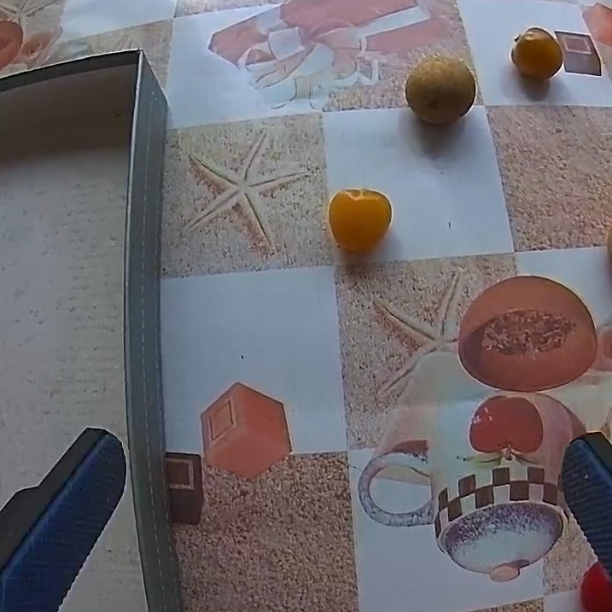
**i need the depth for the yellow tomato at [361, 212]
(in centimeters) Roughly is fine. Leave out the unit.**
17

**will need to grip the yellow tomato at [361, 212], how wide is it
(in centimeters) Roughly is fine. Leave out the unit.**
2

